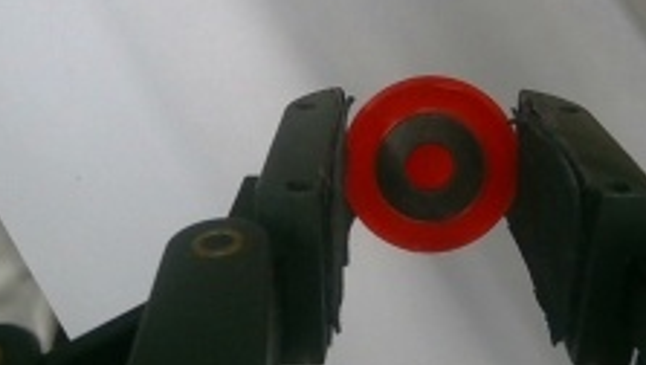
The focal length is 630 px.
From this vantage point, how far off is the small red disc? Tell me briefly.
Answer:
Estimated at 8.9 centimetres.
